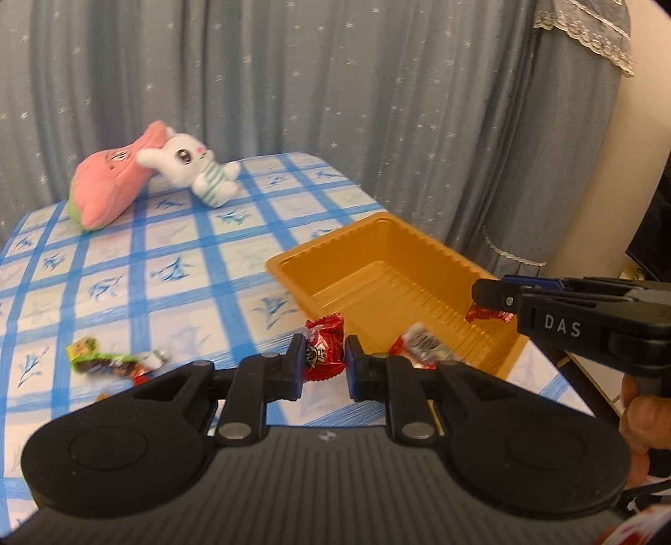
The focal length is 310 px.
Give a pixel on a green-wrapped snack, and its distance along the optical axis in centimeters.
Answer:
(100,358), 25.6 centimeters

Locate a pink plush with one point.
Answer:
[111,182]

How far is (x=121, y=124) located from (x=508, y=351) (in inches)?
36.80

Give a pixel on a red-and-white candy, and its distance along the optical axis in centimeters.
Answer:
[421,345], 32.6 centimeters

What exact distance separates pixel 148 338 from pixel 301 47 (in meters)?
0.77

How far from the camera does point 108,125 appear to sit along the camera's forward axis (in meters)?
0.60

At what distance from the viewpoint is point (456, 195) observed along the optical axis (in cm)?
118.5

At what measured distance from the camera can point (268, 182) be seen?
2.116 feet

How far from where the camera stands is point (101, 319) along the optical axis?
330mm

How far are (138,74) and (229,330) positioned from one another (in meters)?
0.59

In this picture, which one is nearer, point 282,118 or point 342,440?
point 342,440

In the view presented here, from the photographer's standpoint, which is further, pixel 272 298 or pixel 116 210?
pixel 116 210

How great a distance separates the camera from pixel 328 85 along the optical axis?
0.78 m

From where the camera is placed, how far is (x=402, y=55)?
0.84 metres

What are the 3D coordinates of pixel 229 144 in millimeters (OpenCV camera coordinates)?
(-250, -312, 736)

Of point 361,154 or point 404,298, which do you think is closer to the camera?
point 404,298

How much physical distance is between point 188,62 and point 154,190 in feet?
1.01

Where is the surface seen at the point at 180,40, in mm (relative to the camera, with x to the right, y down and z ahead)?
(-323, -498, 504)

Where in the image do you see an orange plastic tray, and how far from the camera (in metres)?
(377, 247), 0.463 metres

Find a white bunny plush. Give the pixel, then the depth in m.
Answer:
(188, 167), 0.471 m

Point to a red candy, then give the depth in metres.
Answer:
(323, 348), 0.144 metres

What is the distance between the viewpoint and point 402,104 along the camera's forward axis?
96.8 cm

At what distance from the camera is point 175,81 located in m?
0.55
